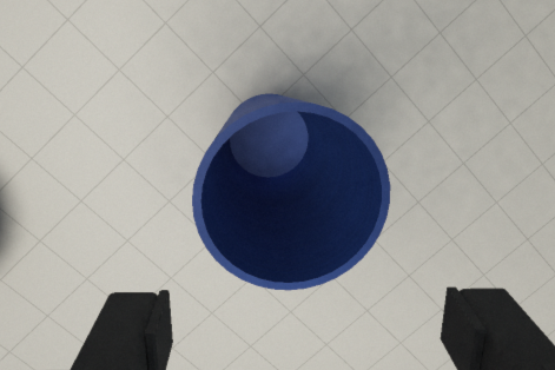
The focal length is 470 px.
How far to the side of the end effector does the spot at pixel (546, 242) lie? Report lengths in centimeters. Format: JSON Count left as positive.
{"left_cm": -16.0}
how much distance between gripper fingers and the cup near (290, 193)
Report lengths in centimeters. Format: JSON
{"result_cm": 12.8}
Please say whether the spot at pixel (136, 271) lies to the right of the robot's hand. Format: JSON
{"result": false}
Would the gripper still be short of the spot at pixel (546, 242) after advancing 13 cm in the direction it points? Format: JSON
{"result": true}
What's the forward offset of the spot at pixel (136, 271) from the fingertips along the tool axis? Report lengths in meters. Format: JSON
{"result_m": 0.147}
